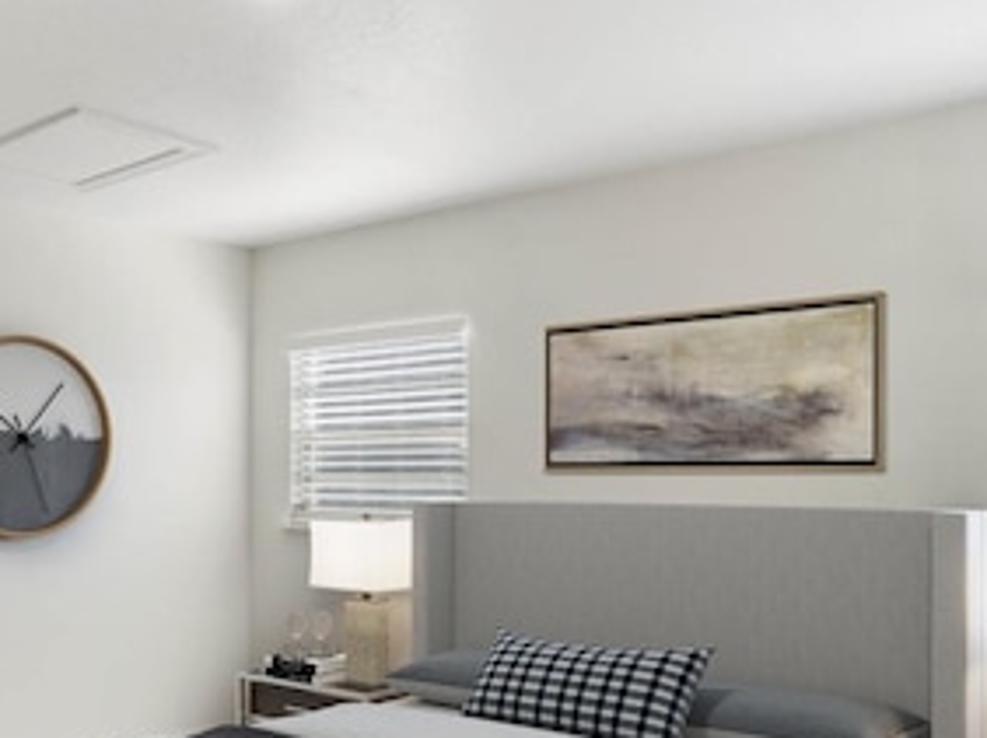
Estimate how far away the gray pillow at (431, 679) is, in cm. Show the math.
Endpoints: (387, 678), (482, 675)
Real span ≈ 33.1 cm
Apparent span = √((482 - 387)² + (678 - 675)²) = 95 px
Focal length ≈ 1130 px
Distance = focal length × real span / apparent span = 1130 × 33.1 / 95 = 393.7 cm
